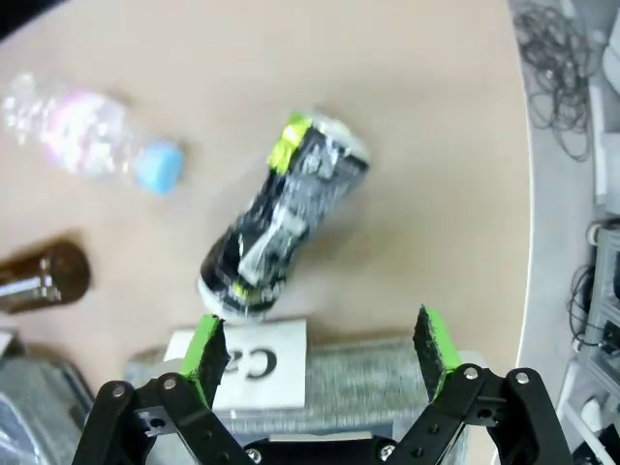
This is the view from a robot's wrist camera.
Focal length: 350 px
the spot at pixel 504,170 camera range	235 mm
depth reading for the spot at pixel 20,390	225 mm
distance from camera to the dark can at pixel 286,218	206 mm
the spot at pixel 81,18 / the dark can at pixel 286,218 distance	254 mm
the spot at pixel 367,134 observed depth	234 mm
distance camera to the spot at pixel 474,403	89 mm
